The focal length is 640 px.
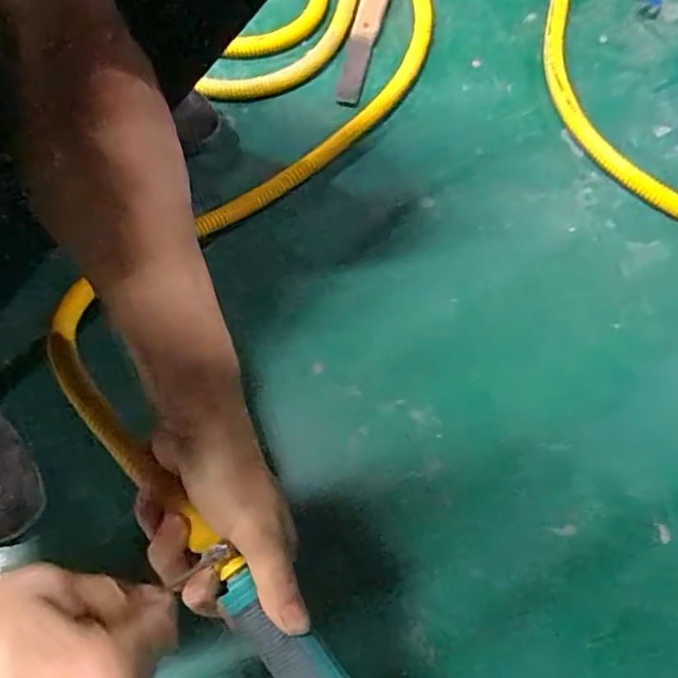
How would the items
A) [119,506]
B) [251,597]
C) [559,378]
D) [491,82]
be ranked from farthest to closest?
[491,82], [559,378], [119,506], [251,597]

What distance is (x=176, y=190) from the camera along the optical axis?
1.121 feet

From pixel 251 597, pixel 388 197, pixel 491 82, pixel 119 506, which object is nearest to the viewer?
pixel 251 597

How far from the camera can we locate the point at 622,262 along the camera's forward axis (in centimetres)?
65.0

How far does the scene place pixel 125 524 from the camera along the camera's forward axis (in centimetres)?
49.9

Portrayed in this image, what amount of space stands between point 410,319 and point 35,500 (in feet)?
1.20

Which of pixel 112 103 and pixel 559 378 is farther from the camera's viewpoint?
pixel 559 378

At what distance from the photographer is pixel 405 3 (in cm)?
73.5

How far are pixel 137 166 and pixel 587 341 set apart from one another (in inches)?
17.54

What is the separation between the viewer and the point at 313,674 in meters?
0.31

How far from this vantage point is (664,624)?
49.6 cm

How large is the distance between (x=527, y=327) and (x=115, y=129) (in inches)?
16.67

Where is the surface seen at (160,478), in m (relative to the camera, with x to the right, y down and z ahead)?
(-0.098, 0.076, 0.336)

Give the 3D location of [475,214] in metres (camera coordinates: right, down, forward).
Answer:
(0.132, -0.123, 0.673)

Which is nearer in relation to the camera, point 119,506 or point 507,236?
point 119,506

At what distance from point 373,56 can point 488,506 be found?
0.47m

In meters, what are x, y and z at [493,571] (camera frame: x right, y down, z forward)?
(0.119, 0.183, 0.509)

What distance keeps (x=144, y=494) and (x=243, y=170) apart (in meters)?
0.39

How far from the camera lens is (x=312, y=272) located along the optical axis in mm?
607

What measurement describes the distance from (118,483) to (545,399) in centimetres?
37.6

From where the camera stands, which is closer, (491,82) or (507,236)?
(507,236)

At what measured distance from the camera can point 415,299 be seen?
0.62 m

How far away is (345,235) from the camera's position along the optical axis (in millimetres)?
633
